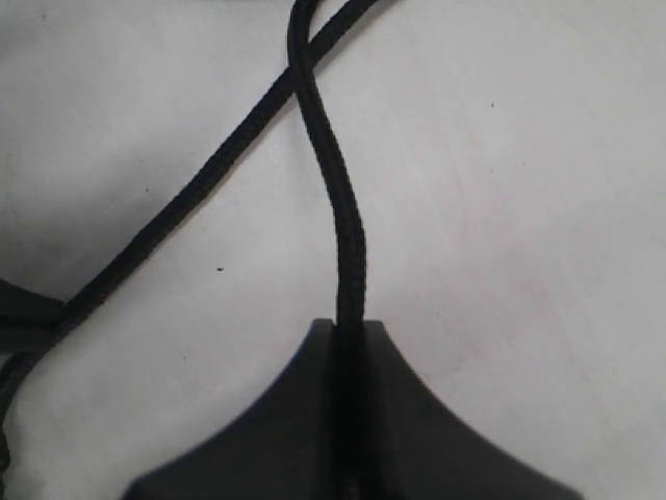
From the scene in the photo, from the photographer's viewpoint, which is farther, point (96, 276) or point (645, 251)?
point (645, 251)

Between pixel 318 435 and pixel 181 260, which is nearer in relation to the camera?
pixel 318 435

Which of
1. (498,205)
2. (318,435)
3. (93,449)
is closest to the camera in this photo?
(318,435)

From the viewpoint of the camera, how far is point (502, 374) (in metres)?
0.172

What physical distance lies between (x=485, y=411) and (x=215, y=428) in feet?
0.285

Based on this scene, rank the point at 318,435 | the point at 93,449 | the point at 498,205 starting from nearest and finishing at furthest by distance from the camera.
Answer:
the point at 318,435 → the point at 93,449 → the point at 498,205

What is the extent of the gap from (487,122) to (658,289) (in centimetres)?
8.4

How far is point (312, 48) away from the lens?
168mm

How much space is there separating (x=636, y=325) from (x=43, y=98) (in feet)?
0.682

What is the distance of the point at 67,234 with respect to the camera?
6.11 inches

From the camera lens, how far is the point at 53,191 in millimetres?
155

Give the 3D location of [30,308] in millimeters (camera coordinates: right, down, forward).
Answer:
(-83, 22, 143)

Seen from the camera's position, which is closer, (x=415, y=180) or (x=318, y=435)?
(x=318, y=435)

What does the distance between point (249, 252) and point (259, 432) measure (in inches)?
3.80

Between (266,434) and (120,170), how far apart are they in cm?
11.5

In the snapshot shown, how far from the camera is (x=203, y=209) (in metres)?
0.162

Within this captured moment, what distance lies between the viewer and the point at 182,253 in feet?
0.524

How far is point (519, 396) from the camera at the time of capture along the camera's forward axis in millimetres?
173

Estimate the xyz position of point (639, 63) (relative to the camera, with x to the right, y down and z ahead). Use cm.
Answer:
(11.1, -6.1, 18.8)

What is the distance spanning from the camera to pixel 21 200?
0.154 metres

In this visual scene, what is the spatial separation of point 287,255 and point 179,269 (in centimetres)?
3.4

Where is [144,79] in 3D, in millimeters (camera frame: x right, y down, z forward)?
(-59, -47, 162)

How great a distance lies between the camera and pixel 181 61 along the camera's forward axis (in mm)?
164
